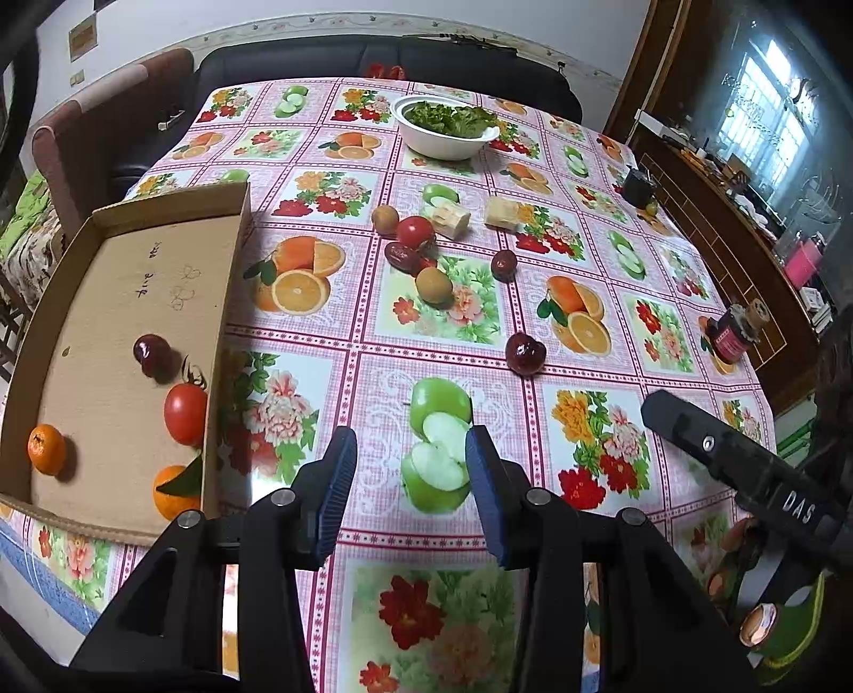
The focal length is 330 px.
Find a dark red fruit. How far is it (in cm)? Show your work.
Position in the image: (524, 352)
Edges: (515, 373), (533, 338)
Apparent span = √((533 - 515)² + (373 - 338)²) = 39 px
Physical span ≈ 2.7 cm
Depth = focal length · physical span / apparent span = 330 · 2.7 / 39 = 22.8 cm
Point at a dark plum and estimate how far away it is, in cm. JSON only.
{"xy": [152, 348], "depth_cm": 16.1}
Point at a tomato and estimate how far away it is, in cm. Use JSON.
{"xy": [185, 413], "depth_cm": 14.3}
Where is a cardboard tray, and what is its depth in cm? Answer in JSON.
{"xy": [230, 276], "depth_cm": 19.5}
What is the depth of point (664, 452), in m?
0.20
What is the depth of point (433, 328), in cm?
23.6
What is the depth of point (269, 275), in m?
0.24
